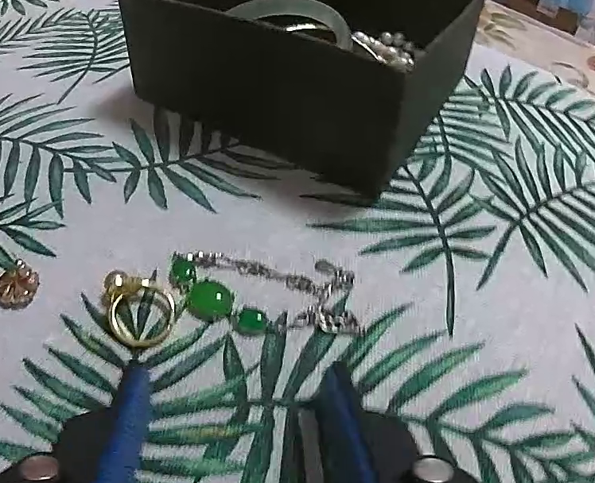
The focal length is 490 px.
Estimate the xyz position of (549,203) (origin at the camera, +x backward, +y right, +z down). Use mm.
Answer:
(-196, 111, -17)

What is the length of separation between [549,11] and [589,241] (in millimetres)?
1756

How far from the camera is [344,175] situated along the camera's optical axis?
0.605 ft

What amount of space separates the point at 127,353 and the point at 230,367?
31 millimetres

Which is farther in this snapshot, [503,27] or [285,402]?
[503,27]

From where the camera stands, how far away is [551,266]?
0.172 meters

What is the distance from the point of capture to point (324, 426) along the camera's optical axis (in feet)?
0.395

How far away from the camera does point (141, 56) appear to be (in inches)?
7.81

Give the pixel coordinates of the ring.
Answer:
[141, 315]

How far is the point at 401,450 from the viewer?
0.086 meters

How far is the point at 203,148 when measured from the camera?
0.198 m

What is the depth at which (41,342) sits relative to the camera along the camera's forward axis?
0.438 ft

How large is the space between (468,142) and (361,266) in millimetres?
97

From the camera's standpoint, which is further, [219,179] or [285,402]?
[219,179]

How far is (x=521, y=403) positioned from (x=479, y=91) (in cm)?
18.0

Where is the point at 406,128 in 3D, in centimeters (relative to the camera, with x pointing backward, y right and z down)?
(-17.3, 4.0, -4.1)

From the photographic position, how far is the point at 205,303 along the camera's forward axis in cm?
14.9

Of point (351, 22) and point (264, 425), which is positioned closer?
point (264, 425)
